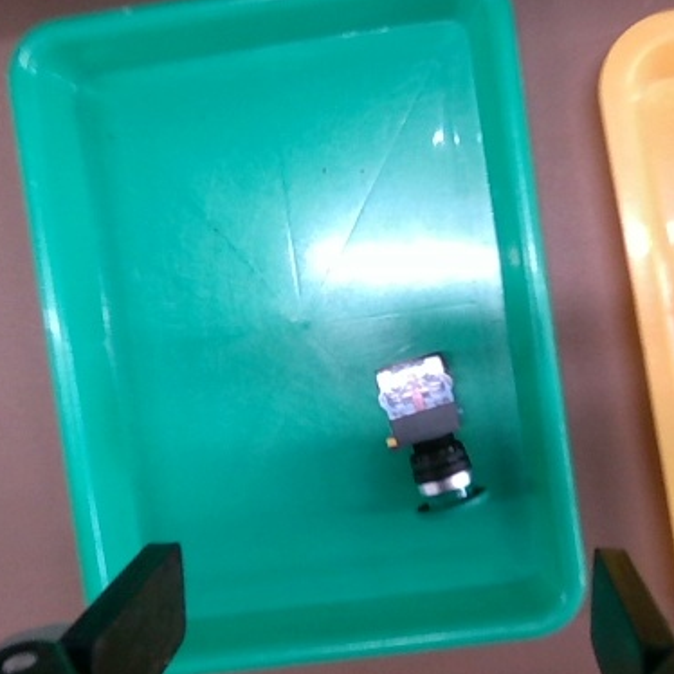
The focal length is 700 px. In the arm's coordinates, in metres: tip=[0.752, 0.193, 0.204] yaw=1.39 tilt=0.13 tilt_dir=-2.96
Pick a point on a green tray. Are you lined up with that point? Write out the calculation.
Green tray: pixel (278, 179)
Spot straight below the gripper: (433, 439)
Offset right in the picture ≈ -0.079 m
Offset up in the picture ≈ 0.133 m
Picture right, in the arm's axes = (cos(yaw), sin(yaw)) = (cos(1.39), sin(1.39)) = (0.180, 0.984)
Picture up, in the arm's axes = (-sin(yaw), cos(yaw)) = (-0.984, 0.180)
Move = offset right × picture right + offset up × picture up = -0.079 × (0.180, 0.984) + 0.133 × (-0.984, 0.180) = (-0.145, -0.054) m
Target = tip + move = (0.752, 0.193) + (-0.145, -0.054) = (0.607, 0.139) m
Length of the move = √((-0.145)² + (-0.054)²) = 0.155 m
Lined up (within 0.02 m)? 0.155 ≥ 0.02, so no
